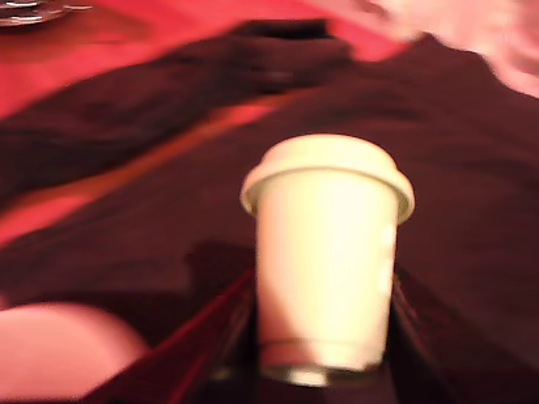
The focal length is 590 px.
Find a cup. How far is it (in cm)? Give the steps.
Position in the image: (329, 198)
Edge pixels: (327, 135), (327, 385)
Apparent size = 385 - 135 = 250 px
Actual size ≈ 4.5 cm
Distance from the camera = focal length × actual size / apparent size = 590 × 4.5 / 250 = 10.6 cm
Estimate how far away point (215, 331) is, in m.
0.097
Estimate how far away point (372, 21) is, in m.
0.619
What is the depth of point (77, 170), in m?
0.334
